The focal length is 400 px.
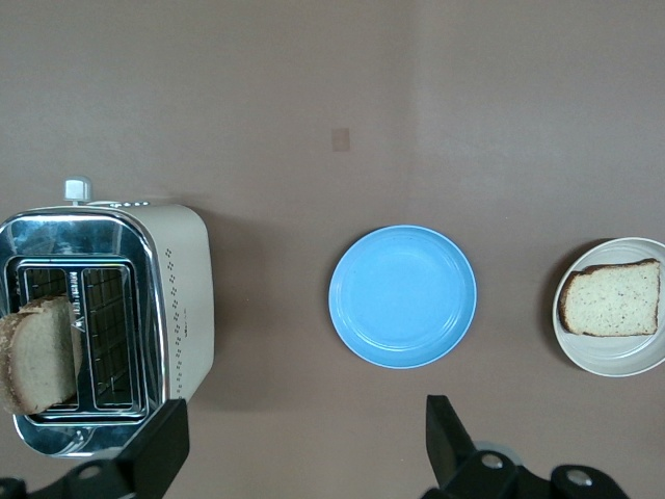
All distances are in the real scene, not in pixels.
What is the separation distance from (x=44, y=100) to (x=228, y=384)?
447 millimetres

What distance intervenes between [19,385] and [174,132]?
0.331 m

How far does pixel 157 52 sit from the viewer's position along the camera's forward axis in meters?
0.506

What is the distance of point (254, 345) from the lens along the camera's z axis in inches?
22.37

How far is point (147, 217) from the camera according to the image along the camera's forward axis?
1.288 feet

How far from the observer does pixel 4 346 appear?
13.04 inches

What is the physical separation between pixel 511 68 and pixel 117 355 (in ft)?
1.890

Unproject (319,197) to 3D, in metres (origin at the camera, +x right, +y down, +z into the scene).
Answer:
(-0.022, -0.076, 0.539)

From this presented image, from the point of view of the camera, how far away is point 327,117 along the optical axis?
523 mm

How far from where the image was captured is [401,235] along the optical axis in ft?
1.754

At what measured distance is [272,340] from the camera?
568 millimetres

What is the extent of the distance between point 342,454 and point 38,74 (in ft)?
2.167

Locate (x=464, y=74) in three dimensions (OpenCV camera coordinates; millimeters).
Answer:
(167, -233, 518)

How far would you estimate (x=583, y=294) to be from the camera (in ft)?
1.793

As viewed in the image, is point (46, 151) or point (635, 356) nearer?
point (46, 151)

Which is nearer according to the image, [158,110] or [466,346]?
[158,110]

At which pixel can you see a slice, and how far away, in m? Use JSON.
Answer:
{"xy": [42, 353], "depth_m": 0.363}
